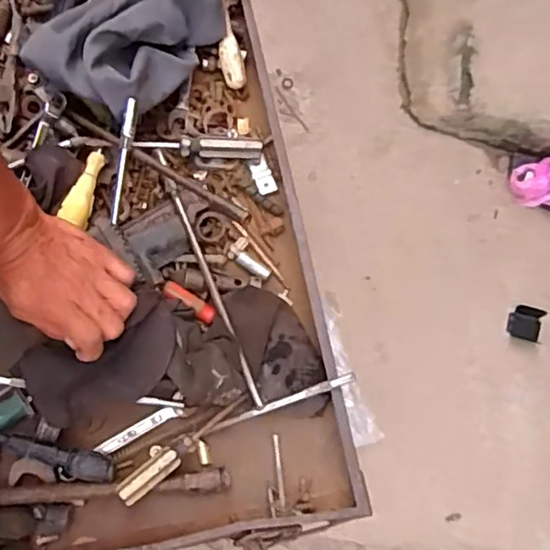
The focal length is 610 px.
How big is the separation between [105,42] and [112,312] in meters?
0.262

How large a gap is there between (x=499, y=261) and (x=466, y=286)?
0.102 m

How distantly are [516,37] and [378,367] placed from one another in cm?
85.3

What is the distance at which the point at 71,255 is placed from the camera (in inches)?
20.98

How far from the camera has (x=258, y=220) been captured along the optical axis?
655 mm

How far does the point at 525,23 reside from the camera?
1535 millimetres

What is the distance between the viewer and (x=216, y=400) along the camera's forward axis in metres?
0.580

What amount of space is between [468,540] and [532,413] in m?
0.299

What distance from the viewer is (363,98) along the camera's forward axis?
1498mm

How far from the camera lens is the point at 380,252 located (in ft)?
4.625

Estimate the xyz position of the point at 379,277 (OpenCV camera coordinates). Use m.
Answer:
(0.226, 0.007, 1.400)

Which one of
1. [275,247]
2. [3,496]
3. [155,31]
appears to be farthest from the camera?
[275,247]

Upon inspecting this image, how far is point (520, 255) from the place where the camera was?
4.843 ft

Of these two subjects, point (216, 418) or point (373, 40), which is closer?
point (216, 418)

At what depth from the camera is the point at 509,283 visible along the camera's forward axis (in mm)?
1450

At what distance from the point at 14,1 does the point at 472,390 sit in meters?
1.152

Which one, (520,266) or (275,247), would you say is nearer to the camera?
(275,247)

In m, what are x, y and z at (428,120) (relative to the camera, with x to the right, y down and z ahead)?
(0.352, -0.364, 1.496)

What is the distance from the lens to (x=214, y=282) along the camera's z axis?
1.995 feet

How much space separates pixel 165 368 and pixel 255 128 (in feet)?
0.931

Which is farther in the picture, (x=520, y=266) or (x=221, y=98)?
(x=520, y=266)

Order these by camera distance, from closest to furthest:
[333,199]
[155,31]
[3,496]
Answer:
[3,496] → [155,31] → [333,199]

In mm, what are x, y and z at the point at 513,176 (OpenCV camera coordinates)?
(534, -226, 1477)
